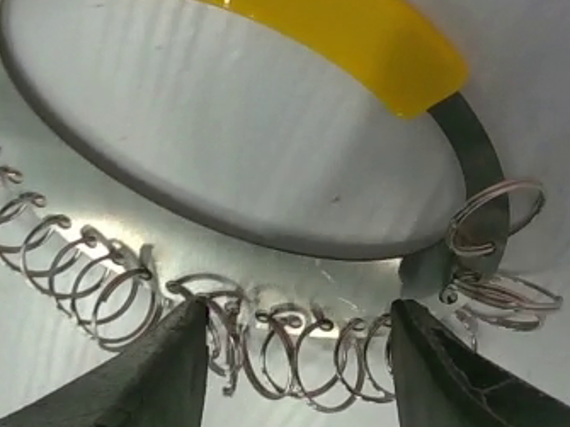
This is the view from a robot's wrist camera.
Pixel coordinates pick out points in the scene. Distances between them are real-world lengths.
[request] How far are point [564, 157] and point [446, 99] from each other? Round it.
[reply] Roughly 3 centimeters.
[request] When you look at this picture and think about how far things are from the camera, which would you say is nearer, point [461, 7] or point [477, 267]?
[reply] Looks like point [461, 7].
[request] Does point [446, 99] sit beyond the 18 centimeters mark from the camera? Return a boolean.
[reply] False
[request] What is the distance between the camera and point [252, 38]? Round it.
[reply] Its depth is about 14 centimeters.
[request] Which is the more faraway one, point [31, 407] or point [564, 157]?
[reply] That would be point [564, 157].
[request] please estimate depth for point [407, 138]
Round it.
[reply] It's 14 centimeters away.
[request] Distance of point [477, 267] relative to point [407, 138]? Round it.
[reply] Just about 3 centimeters.
